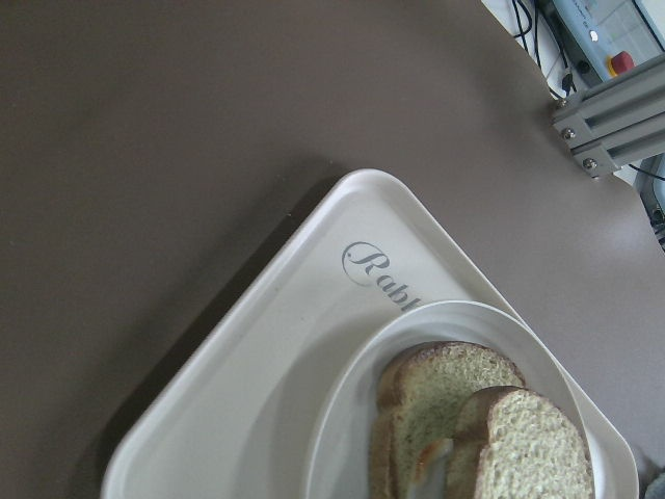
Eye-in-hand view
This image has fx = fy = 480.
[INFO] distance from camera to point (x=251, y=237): 27.7 cm
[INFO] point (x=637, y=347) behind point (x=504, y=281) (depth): 5.8 cm
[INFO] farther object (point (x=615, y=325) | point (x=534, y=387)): point (x=615, y=325)
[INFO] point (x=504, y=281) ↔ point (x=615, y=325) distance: 14.0 cm
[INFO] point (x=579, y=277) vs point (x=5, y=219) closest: point (x=5, y=219)
